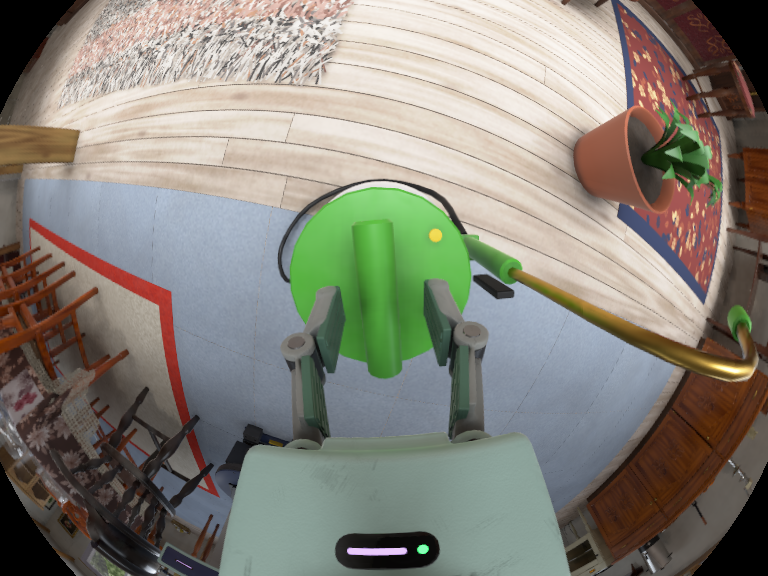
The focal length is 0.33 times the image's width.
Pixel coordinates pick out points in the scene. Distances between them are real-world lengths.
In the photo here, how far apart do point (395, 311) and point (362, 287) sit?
24 millimetres

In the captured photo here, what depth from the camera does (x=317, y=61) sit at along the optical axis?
501 mm

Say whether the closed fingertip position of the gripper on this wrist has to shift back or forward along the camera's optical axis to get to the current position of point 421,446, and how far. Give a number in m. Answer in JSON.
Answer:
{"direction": "back", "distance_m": 0.084}

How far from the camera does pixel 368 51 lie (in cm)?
49.9

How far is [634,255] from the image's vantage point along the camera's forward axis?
65.9cm

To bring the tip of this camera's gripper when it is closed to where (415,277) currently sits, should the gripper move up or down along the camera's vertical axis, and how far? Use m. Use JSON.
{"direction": "up", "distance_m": 0.022}

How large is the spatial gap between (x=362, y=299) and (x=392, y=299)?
1.7 centimetres

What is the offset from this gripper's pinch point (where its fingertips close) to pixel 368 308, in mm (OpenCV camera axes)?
(-9, -2, 10)

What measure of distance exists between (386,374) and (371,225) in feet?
0.303

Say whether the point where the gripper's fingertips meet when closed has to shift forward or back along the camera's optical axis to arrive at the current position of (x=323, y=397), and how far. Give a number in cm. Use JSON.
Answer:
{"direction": "back", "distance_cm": 3.7}

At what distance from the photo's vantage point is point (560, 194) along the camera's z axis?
24.10 inches

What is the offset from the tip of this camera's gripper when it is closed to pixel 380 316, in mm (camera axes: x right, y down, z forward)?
(-2, 2, 9)

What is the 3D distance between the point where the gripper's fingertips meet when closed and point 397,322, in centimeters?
2.0

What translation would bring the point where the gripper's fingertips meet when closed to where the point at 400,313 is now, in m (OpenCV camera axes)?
(0.014, 0.007, 0.070)

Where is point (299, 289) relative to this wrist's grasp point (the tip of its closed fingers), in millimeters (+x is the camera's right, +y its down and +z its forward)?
(-69, -13, 64)

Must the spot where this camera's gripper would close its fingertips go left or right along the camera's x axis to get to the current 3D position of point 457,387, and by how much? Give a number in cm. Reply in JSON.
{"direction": "right", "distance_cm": 2.5}

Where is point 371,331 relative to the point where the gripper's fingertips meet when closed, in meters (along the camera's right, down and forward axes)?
(-0.007, 0.012, 0.014)

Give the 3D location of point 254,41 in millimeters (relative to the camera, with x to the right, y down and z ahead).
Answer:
(-416, -792, 459)

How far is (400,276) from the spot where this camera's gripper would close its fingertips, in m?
0.067

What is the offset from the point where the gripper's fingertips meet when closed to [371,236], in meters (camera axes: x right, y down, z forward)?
(-0.006, -0.041, -0.003)
